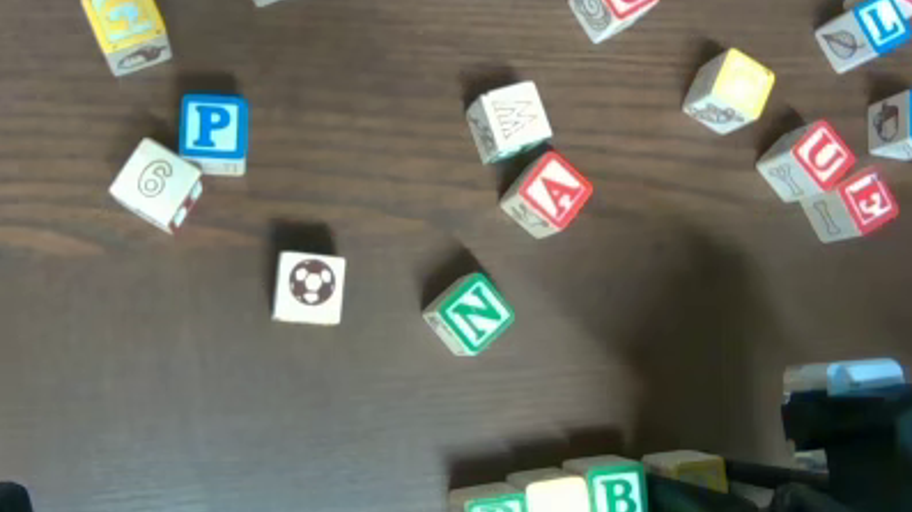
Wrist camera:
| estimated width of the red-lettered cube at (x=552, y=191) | 3.9 cm. |
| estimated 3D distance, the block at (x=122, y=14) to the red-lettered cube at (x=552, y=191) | 21.8 cm. |
